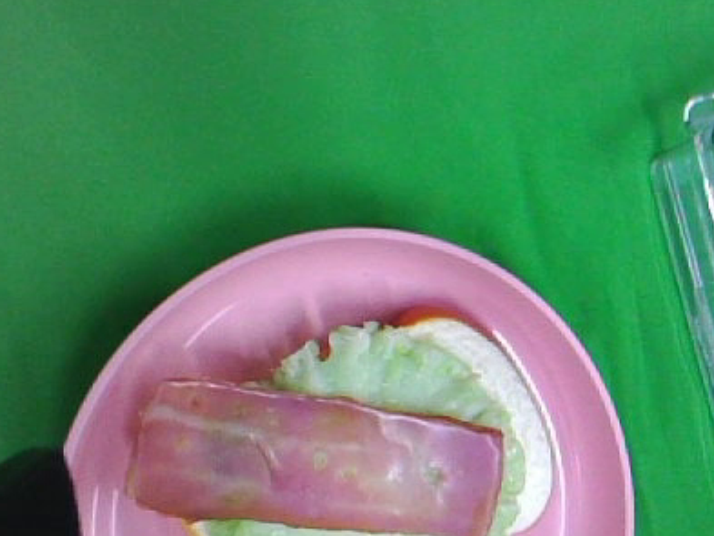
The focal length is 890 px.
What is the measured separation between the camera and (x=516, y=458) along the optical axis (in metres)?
0.326

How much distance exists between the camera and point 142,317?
1.058 feet

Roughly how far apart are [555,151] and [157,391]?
0.185m

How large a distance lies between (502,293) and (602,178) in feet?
0.267

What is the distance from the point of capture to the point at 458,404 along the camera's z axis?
1.063ft

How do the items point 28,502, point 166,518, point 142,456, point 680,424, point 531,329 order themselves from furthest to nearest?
point 680,424
point 531,329
point 166,518
point 142,456
point 28,502

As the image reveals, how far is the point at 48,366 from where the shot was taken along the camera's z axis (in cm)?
31.4

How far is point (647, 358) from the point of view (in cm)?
37.6

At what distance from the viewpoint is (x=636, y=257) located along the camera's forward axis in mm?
378

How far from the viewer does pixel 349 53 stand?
0.348 meters

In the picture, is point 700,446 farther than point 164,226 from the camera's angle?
Yes

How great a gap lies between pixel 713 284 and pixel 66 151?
0.270 meters

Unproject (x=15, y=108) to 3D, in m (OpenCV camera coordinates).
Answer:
(-0.114, -0.054, 0.316)

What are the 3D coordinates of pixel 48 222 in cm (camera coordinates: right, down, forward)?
(-10.4, -1.5, 31.7)

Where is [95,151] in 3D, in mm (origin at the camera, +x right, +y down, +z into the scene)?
(-90, -40, 322)

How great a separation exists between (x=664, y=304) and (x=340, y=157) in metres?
0.156

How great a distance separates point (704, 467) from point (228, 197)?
0.233m

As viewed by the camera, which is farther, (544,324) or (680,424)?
(680,424)

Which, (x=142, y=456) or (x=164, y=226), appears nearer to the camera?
(x=142, y=456)

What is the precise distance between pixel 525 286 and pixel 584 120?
90 millimetres

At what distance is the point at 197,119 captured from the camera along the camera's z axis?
1.086ft

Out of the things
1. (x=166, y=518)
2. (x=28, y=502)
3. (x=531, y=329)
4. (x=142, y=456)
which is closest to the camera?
(x=28, y=502)

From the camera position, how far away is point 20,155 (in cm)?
31.6
